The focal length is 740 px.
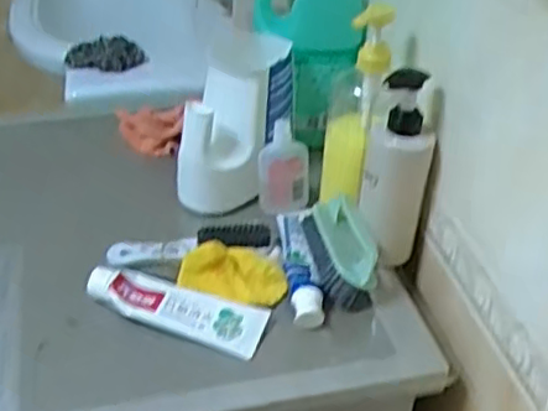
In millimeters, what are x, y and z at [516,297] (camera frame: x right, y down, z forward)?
(213, 81, 660)

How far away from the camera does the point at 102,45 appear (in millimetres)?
1224

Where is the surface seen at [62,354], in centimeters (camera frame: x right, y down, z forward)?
(-21.0, 14.8, 73.1)

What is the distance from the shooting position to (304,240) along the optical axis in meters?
0.842

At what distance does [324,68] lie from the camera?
0.957 meters

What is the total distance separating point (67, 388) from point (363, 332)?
12.18 inches

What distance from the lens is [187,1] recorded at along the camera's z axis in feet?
6.003

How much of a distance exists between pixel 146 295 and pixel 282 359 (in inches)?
6.13

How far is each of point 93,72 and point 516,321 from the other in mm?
813

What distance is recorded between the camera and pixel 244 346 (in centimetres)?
73.7

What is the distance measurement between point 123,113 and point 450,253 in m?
0.501

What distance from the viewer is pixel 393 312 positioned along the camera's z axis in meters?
0.804

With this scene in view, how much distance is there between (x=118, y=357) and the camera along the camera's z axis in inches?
29.07

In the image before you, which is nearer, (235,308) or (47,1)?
(235,308)

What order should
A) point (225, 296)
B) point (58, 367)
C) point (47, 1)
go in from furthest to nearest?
1. point (47, 1)
2. point (225, 296)
3. point (58, 367)

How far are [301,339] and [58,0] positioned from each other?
104.0cm

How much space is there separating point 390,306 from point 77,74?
26.33 inches

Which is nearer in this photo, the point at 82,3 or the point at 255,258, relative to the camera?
the point at 255,258

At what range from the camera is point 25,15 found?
1.444m

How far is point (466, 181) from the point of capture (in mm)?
735

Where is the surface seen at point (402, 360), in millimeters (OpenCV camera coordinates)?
(127, 153, 737)

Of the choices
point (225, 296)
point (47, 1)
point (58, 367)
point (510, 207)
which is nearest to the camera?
point (510, 207)

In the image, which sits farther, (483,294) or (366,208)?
(366,208)
